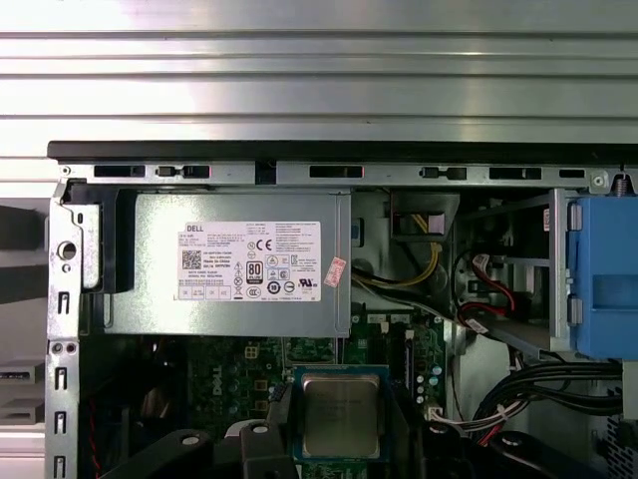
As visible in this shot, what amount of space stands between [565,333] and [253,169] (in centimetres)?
18.2

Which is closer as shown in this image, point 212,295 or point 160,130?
point 212,295

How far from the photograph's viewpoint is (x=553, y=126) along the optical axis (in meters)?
0.371

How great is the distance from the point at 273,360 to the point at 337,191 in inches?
7.86

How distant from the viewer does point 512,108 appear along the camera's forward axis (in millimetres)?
371

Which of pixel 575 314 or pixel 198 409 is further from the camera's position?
pixel 198 409

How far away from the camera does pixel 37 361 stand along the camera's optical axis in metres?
0.355

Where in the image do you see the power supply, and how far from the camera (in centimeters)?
(235, 264), 21.1 centimeters

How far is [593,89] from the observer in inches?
14.60

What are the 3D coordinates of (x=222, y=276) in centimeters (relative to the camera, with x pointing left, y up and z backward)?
(5.2, -1.7, -21.1)

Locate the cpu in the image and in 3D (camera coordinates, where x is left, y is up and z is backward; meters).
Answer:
[340, 413], at (-0.008, -0.064, -0.150)

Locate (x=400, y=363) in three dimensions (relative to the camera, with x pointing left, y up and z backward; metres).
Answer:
(-0.070, -0.103, -0.341)

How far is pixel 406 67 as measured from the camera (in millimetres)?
372

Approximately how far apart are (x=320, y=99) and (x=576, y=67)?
0.807 ft

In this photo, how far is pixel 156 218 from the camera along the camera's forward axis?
21.2 cm

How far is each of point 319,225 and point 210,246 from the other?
0.060 metres

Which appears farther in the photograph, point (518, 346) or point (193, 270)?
point (518, 346)

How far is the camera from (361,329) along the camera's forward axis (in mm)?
352

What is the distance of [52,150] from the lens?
0.198 meters
